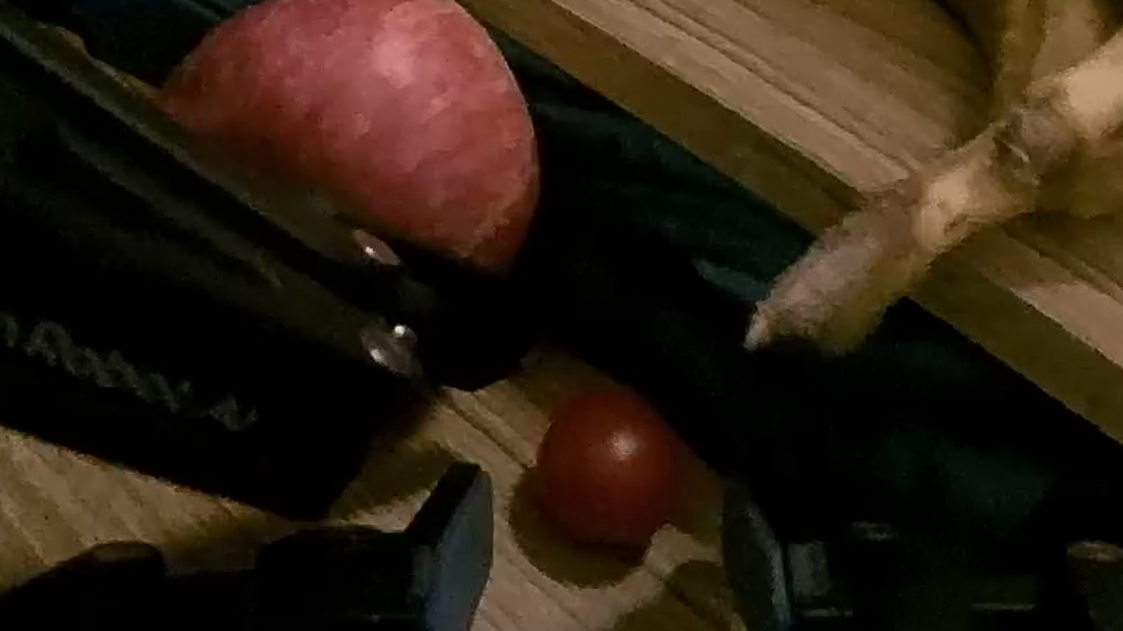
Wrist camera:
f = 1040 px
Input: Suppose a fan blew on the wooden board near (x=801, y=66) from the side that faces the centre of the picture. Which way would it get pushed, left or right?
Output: right
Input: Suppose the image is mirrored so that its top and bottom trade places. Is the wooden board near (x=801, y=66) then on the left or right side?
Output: right
